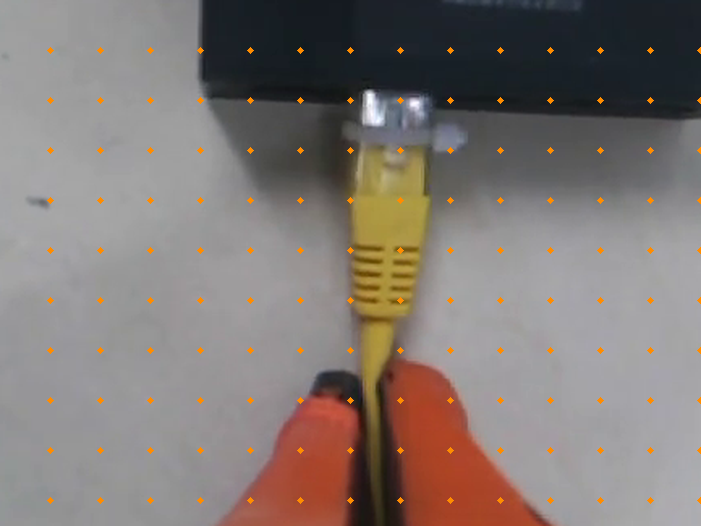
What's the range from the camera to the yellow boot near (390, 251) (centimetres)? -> Its depth is about 11.6 centimeters.
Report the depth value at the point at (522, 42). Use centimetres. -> Depth: 10.8 centimeters.
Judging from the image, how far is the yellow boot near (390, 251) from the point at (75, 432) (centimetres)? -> About 5.6 centimeters apart.
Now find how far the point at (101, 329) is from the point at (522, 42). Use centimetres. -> The distance is about 7.6 centimeters.
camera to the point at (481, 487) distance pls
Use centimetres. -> Somewhere near 8.3 centimeters.
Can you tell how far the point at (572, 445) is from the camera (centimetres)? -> Around 14.0 centimeters.
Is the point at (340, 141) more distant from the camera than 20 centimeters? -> No
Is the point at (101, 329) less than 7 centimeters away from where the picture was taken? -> No
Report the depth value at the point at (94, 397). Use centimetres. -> It's about 12.6 centimeters away.
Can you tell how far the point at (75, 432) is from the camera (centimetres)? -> About 12.6 centimeters from the camera.
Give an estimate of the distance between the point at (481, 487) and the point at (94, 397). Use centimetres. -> Roughly 6.8 centimeters in a straight line.
